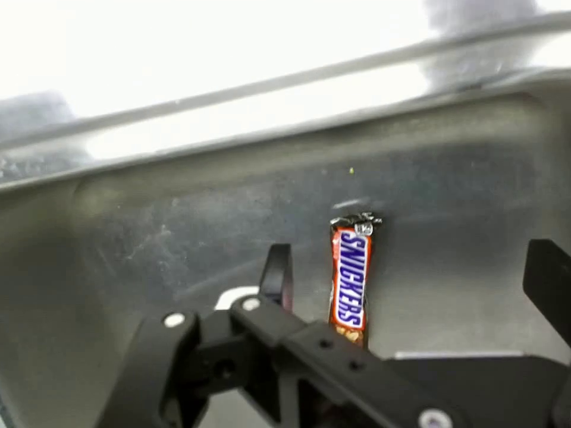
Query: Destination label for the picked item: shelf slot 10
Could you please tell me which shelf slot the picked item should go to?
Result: The picked item should go to shelf slot 10.
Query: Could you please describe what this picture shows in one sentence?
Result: A black gripper is held over a grey metal basin or tray with a Snickers bar lying in it, and a partly hidden white-edged object sits behind the gripper.
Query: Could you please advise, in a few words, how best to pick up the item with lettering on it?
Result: Grip its sides gently, without crushing it.
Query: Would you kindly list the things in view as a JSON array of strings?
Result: ["Snickers bar", "black gripper", "grey metal basin or tray", "partly hidden white-edged object"]
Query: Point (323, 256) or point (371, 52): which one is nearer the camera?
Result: point (371, 52)
